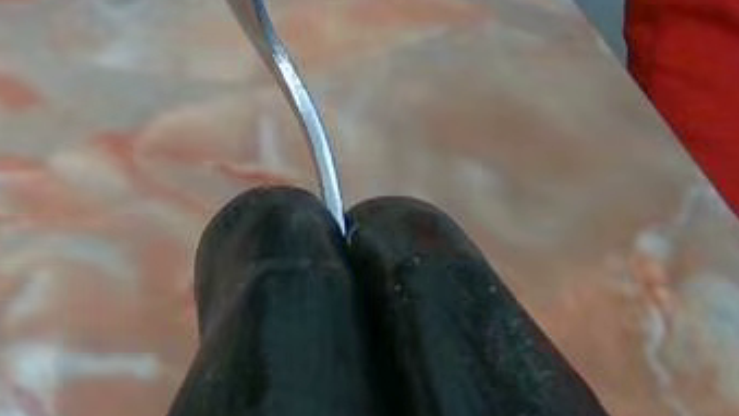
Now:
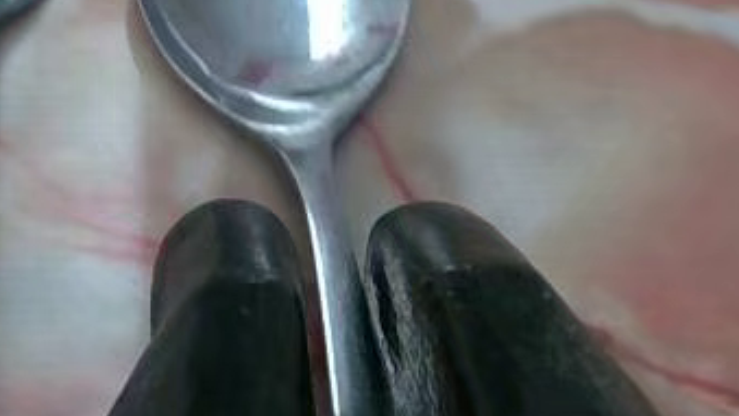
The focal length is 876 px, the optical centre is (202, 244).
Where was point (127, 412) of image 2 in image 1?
on the gripper
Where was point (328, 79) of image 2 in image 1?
out of view
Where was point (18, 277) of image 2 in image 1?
out of view
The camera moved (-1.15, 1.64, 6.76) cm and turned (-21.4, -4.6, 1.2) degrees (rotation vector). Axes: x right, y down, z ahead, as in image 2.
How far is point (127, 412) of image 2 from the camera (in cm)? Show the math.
Match in image 1: it moves with the camera, so can't triangulate
Depth by eye ~ 7.6 cm
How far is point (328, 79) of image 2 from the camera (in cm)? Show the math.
Match in image 1: out of view, so can't triangulate
Depth by eye ~ 12.8 cm
